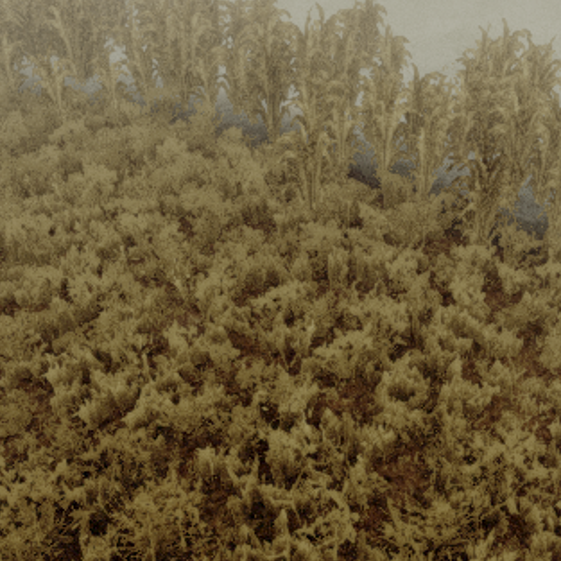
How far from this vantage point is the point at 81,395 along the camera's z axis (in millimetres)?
6237

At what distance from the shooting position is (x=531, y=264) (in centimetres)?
722

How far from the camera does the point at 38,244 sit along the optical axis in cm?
774

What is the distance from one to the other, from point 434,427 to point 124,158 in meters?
6.26

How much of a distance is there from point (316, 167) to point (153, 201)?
235cm

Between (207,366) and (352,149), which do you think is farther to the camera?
(352,149)

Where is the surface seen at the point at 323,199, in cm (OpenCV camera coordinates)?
(61, -114, 784)

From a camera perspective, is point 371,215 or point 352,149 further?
point 352,149

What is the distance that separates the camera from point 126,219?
7750 mm

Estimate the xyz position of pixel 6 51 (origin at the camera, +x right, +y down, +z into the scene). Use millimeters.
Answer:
(-5408, -4597, 11326)

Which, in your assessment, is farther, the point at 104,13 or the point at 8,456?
the point at 104,13

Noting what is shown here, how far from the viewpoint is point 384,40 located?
36.8 feet

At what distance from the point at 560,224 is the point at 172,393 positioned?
5.20 m

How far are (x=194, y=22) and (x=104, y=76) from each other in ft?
6.98

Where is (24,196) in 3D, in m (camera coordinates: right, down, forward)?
(-3.78, -1.34, 8.93)

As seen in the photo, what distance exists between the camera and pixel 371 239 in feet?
24.8

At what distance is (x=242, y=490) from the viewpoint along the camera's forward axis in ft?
16.3

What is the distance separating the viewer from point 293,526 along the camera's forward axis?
16.9ft

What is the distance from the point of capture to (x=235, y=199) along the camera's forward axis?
8.27m

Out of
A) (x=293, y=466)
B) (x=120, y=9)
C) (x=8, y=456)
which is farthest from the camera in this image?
(x=120, y=9)

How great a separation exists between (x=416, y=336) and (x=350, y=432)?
149cm

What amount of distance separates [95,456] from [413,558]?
8.62 feet

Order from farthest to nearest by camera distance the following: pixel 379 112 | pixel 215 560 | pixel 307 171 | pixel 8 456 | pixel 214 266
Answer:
pixel 379 112 → pixel 307 171 → pixel 214 266 → pixel 8 456 → pixel 215 560
